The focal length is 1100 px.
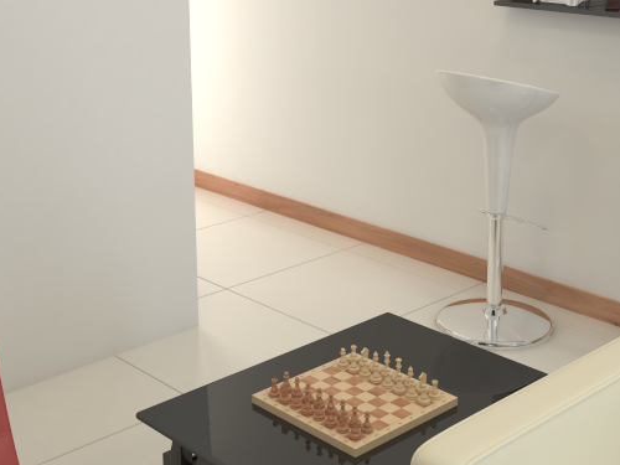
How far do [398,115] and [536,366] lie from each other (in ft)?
4.59

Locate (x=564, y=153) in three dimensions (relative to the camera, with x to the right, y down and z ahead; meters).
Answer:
(0.99, -0.31, 4.28)

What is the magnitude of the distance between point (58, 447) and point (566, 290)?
2.07 meters

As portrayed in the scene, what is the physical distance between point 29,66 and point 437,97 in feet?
6.12

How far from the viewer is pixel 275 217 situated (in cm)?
557

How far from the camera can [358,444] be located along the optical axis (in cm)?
257

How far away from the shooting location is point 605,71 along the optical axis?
13.3 ft

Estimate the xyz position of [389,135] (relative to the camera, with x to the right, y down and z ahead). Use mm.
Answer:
(360, -436, 4941)

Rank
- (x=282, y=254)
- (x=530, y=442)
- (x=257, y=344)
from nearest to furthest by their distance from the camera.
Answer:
1. (x=530, y=442)
2. (x=257, y=344)
3. (x=282, y=254)

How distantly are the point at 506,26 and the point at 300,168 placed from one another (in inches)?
58.0

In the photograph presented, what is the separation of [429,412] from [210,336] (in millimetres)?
1633

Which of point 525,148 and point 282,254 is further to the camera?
point 282,254

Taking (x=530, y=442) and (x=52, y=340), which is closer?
(x=530, y=442)

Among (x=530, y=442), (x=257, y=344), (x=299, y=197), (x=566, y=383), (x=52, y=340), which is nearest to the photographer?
(x=530, y=442)

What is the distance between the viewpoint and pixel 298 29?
522 centimetres

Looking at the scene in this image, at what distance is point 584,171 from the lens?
13.9ft

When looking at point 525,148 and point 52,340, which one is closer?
point 52,340

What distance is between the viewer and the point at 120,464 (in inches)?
132

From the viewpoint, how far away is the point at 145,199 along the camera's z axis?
398 cm

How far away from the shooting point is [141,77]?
3840mm

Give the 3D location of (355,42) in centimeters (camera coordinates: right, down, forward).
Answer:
(21, -87, 496)

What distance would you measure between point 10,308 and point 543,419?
2185 millimetres

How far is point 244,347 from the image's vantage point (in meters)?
4.12
